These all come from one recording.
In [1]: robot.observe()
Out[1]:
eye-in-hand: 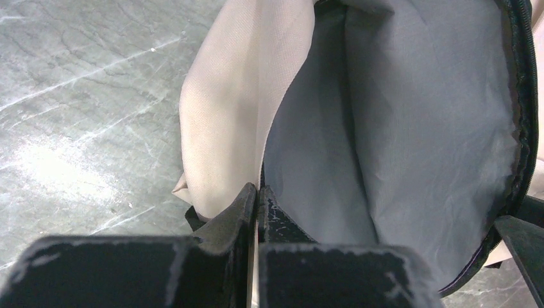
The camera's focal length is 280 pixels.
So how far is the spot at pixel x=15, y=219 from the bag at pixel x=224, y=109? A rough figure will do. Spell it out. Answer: one hundred sixty-nine millimetres
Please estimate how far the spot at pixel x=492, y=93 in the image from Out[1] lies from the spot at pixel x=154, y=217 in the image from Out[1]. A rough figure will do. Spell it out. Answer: two hundred sixty-seven millimetres
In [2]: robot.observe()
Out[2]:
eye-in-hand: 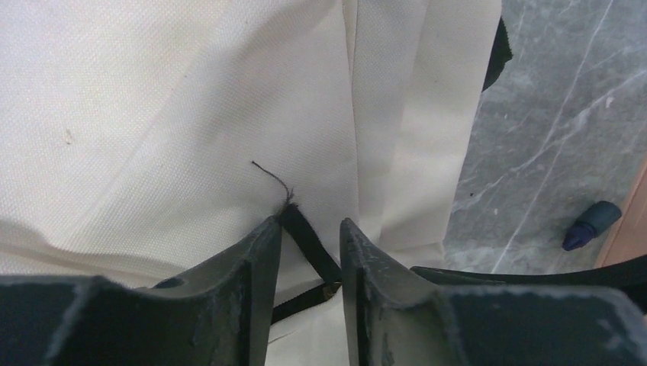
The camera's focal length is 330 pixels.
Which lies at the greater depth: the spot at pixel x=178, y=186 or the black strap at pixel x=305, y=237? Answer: the black strap at pixel x=305, y=237
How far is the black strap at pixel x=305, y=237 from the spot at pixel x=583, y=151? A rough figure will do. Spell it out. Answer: two hundred seventy-three millimetres
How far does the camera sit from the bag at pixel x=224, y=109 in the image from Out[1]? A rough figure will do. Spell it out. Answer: one hundred sixty-nine millimetres
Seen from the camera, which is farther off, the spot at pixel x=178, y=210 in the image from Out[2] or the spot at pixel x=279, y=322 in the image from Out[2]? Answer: the spot at pixel x=279, y=322 in the image from Out[2]
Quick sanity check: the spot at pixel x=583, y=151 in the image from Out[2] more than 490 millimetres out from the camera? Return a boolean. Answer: false
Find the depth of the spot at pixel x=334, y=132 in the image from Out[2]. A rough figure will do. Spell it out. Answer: one hundred thirty-eight millimetres
